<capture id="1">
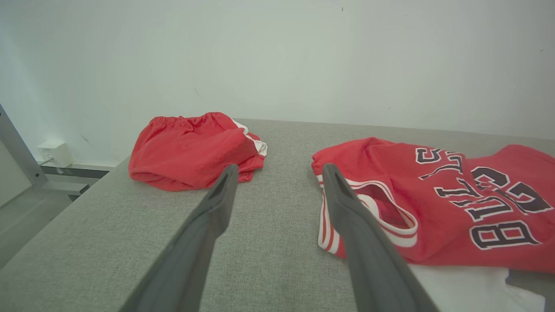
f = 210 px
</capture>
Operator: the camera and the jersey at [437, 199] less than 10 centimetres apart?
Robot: Nope
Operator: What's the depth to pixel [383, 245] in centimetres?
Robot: Depth: 6.6 centimetres.
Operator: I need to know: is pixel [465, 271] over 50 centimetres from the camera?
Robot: Nope
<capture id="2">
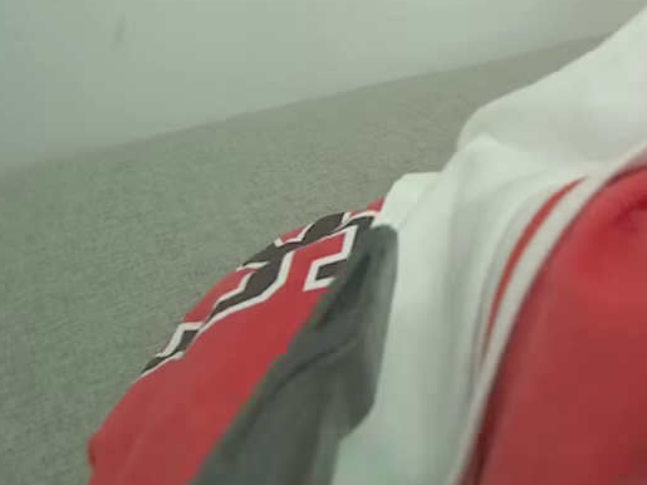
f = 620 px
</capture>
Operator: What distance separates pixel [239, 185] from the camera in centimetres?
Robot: Approximately 30.2 centimetres.
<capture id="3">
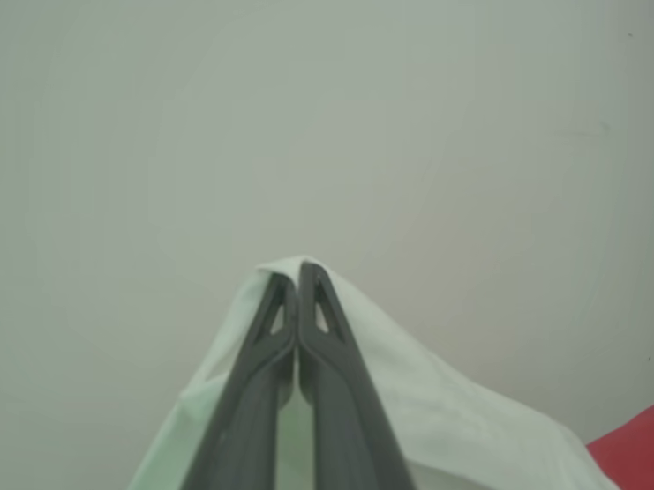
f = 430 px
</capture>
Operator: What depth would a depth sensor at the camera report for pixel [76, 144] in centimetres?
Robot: Depth: 30.6 centimetres.
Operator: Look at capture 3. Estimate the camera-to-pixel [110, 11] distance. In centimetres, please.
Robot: Close to 35.3 centimetres.
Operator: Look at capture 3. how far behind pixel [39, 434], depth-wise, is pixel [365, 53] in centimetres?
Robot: The gap is 14.9 centimetres.
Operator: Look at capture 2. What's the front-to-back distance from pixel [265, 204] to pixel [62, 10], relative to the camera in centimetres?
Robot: Roughly 14.9 centimetres farther from the camera.
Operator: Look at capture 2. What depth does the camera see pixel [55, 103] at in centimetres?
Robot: 46.8 centimetres, roughly.
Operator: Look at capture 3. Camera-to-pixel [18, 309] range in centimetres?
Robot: About 28.8 centimetres.
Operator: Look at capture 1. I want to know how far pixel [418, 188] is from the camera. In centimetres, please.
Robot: I'd say 22.1 centimetres.
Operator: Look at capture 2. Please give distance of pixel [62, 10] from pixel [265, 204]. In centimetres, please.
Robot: Best guess: 24.4 centimetres.
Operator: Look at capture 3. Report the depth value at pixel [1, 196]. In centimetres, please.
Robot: I'd estimate 28.3 centimetres.
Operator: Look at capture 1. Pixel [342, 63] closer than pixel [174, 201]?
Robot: Nope
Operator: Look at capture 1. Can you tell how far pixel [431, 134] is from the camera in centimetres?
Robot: Somewhere near 44.8 centimetres.
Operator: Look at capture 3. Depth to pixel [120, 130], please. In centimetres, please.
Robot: Pixel [120, 130] sits about 32.2 centimetres away.
